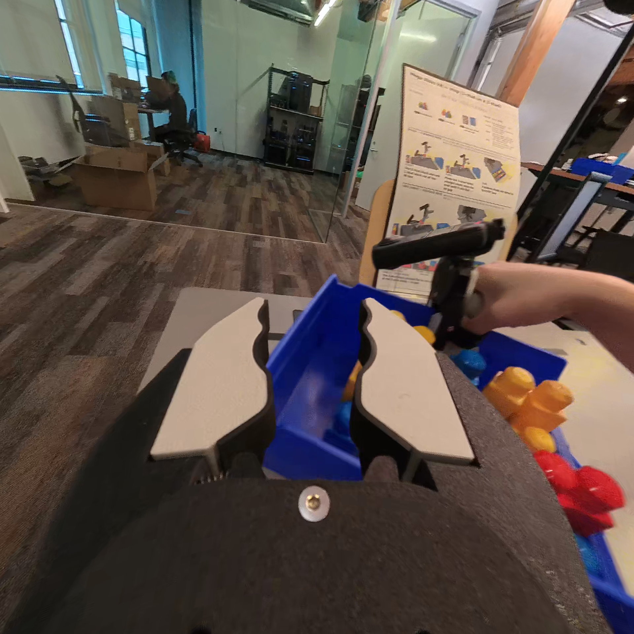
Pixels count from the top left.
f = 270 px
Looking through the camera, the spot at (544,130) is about 435.3 centimeters away.
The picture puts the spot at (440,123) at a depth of 52.0 centimeters.
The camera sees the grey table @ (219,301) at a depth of 64.5 centimeters.
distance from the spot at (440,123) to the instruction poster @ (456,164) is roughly 8.4 centimeters
